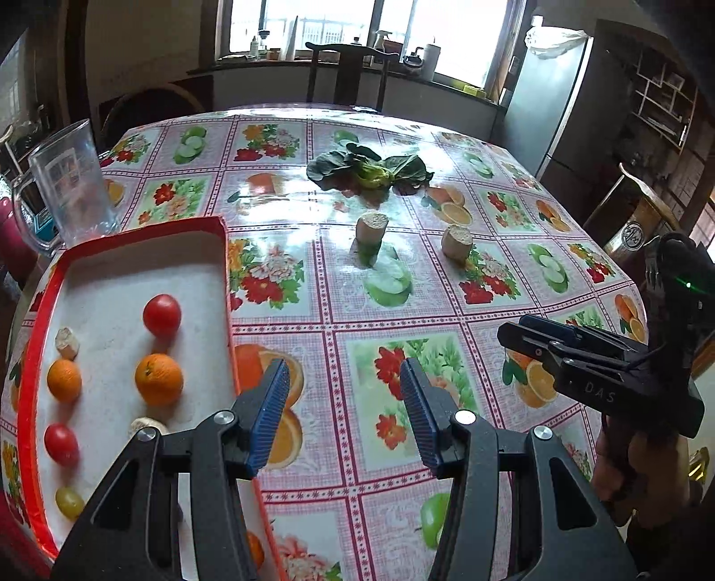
nearest to cam (the point at (289, 145)|the tomato near (162, 314)) = The tomato near (162, 314).
distance from camera to the flowered tablecloth near (340, 286) = 24 cm.
range to the point at (246, 126) = 36 cm.
depth reading for the point at (465, 377) = 20 cm.
estimated depth of the point at (475, 144) = 49 cm.
depth of the point at (211, 104) = 113 cm.
the flowered tablecloth near (340, 286) distance from the tomato near (162, 314) = 15 cm.
